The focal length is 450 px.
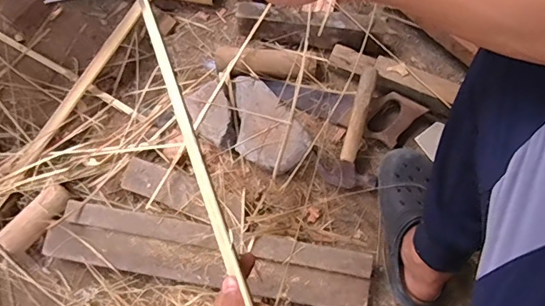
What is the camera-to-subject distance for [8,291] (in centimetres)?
82.8

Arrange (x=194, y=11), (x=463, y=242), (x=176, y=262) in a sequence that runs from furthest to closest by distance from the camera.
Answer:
1. (x=194, y=11)
2. (x=176, y=262)
3. (x=463, y=242)

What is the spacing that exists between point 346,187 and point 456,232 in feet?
0.827

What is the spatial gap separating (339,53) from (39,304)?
70.9 centimetres

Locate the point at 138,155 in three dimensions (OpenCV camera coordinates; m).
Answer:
(-0.247, 0.006, 0.852)

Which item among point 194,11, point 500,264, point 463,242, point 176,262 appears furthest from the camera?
point 194,11

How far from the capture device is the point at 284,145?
30.90 inches

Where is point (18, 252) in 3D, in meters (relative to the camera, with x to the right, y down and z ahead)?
(-0.444, 0.174, 0.811)

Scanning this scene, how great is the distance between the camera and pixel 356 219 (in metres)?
0.825

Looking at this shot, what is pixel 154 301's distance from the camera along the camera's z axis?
82.5 cm

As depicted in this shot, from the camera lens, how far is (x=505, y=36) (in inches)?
13.61

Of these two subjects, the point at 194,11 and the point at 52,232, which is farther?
the point at 194,11

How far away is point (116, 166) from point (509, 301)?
68.6cm

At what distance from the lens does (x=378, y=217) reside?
0.822m

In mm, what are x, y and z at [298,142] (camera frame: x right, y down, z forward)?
(45, -18, 783)

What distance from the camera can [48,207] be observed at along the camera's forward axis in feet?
2.641

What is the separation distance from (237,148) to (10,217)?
0.448m

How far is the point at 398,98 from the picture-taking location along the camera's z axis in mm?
825

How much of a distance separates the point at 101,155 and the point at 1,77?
26.5 cm

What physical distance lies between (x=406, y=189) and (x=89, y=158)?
1.875 feet

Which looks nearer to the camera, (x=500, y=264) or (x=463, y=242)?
(x=500, y=264)

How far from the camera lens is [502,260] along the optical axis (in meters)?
0.405
